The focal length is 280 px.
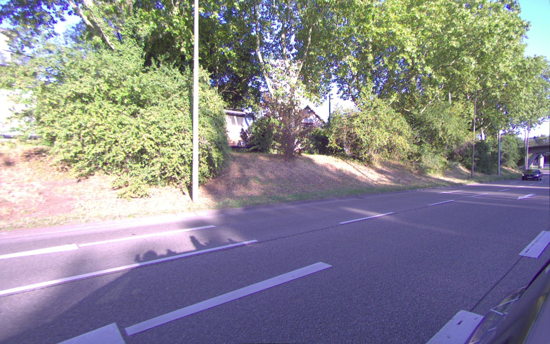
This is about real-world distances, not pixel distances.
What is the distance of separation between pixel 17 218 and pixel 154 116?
483 cm

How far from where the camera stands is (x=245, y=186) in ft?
46.6

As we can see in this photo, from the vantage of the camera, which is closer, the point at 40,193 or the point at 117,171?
the point at 40,193

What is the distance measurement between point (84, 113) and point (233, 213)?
19.4 feet

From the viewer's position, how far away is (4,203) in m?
8.47

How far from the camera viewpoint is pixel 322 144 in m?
30.5

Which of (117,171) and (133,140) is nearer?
(133,140)

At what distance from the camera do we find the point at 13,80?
9061 millimetres

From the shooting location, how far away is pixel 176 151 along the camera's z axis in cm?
1029

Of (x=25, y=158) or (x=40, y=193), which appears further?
(x=25, y=158)

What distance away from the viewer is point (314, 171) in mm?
19093

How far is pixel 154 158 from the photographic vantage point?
1020cm

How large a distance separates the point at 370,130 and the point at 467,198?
9.92 metres

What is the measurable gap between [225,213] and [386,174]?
18.3 m

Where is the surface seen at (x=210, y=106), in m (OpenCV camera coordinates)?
(-2.68, -2.60, 12.44)

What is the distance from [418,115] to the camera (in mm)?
31959

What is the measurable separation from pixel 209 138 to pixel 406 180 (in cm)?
1807

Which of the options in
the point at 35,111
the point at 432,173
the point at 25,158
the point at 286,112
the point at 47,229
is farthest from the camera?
the point at 432,173

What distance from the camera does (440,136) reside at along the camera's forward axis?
101ft

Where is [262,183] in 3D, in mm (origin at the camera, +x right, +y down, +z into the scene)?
(-449, 754, 15207)

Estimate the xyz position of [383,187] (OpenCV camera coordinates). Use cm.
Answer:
(717, 114, 1823)

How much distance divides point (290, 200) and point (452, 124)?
24.0m

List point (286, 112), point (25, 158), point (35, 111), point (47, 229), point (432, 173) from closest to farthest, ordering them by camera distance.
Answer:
point (47, 229), point (35, 111), point (25, 158), point (286, 112), point (432, 173)
